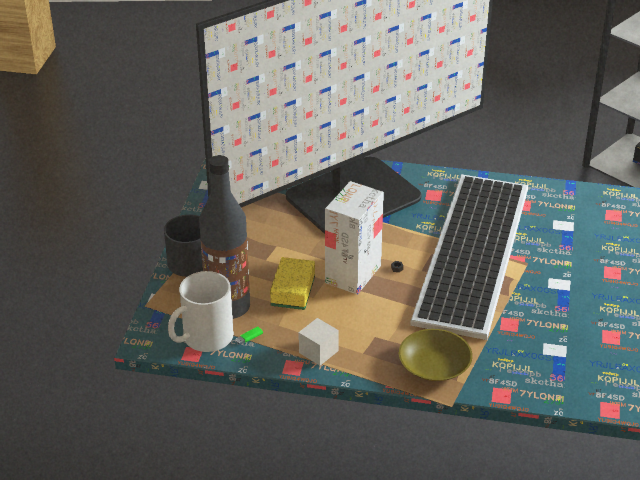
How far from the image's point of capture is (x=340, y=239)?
2.135 meters

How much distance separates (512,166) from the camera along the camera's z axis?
368.9cm

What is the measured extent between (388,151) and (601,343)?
173.0 centimetres

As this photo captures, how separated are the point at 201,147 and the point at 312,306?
168.2cm

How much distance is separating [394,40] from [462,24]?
0.159 meters

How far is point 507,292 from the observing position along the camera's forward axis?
7.201ft

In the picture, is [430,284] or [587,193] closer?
[430,284]

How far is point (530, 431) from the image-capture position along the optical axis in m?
2.883

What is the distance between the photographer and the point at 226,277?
6.839 feet

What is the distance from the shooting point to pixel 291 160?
225.2 cm

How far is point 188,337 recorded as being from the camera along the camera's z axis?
6.797 ft

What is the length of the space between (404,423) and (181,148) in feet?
4.132

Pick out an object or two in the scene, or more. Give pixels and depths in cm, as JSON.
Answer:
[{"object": "keyboard", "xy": [471, 257], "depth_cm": 224.3}]

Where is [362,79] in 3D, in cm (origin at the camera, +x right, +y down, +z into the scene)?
(7.5, -28.4, 224.9)

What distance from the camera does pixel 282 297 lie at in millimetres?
2151

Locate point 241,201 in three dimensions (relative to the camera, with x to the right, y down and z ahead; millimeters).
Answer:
(-138, -68, 2232)

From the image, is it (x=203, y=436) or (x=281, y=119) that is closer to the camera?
(x=281, y=119)

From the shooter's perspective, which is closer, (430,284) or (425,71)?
(430,284)
